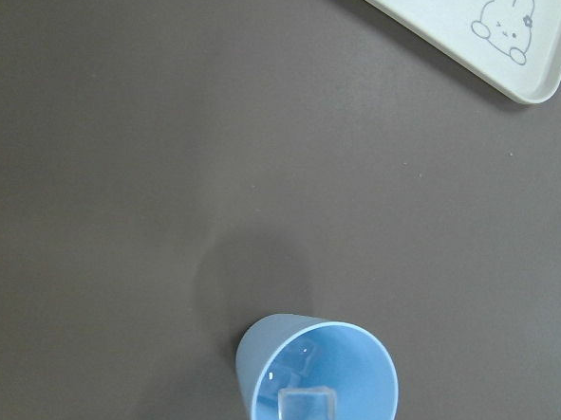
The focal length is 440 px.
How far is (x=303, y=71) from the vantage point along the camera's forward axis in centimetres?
30.7

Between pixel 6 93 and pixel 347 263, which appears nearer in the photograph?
pixel 6 93

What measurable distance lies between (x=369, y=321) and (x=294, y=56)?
0.19 meters

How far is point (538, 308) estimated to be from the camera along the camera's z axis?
36.3 centimetres

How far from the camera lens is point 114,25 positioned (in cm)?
26.9

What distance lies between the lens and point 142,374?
0.866 feet

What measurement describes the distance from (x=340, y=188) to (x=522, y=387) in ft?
0.73

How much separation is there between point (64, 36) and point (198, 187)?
118 mm

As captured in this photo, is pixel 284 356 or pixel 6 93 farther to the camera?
pixel 284 356

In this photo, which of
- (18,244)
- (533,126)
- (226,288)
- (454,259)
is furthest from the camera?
(533,126)

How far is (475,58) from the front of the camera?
0.35m

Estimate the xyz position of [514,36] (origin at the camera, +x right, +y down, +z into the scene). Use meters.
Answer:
(0.192, -0.143, 0.366)

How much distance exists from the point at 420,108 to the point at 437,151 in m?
0.04

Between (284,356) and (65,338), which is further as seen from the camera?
(284,356)

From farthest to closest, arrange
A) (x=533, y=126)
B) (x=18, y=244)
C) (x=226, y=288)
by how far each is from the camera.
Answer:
1. (x=533, y=126)
2. (x=226, y=288)
3. (x=18, y=244)

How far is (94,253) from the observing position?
0.26m

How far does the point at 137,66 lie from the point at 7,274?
0.469 ft

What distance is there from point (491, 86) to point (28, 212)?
346mm

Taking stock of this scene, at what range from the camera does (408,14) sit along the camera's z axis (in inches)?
13.16

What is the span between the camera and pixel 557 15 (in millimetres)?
383

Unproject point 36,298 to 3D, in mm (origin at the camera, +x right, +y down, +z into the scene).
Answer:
(-139, 50, 248)

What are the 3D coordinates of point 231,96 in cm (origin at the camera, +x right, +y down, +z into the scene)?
(-3.2, -7.5, 29.0)

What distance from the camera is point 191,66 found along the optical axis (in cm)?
28.3
